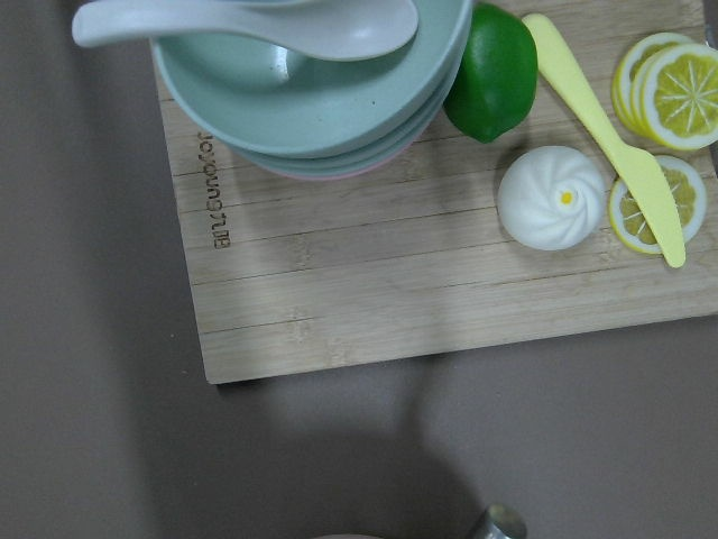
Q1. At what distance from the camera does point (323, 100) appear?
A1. 25.1 cm

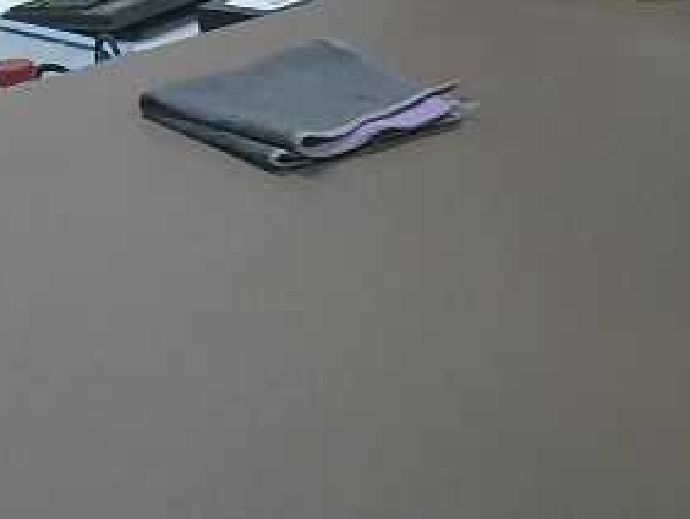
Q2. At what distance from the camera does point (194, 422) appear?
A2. 35.6 cm

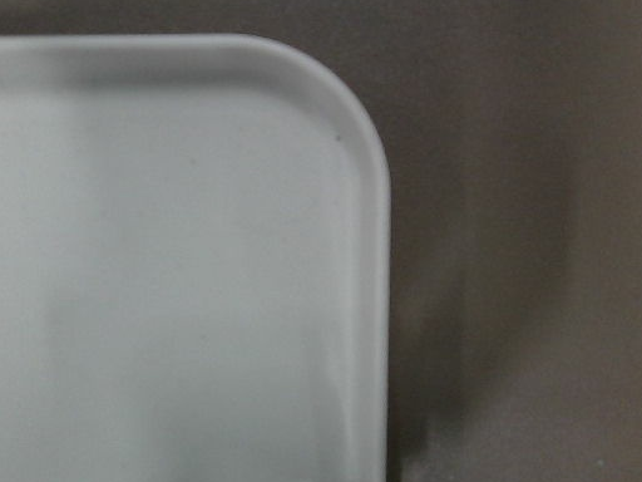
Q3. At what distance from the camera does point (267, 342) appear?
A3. 14.7 cm

